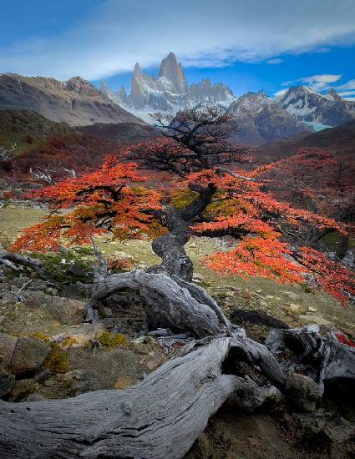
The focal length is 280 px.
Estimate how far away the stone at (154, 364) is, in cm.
446.9
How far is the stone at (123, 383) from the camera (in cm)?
391.4
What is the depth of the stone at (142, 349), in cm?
486.9
